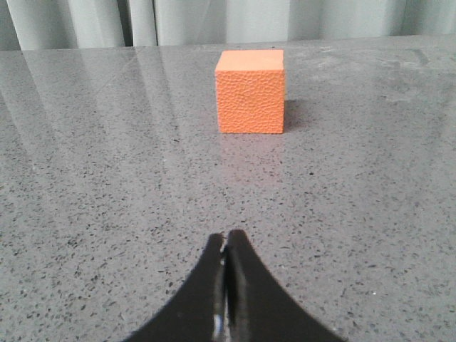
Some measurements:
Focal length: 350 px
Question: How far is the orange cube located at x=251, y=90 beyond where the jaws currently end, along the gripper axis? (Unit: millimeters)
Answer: 207 millimeters

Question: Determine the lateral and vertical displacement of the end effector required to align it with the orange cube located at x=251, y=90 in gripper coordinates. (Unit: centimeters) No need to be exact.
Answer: right 2 centimeters, up 2 centimeters

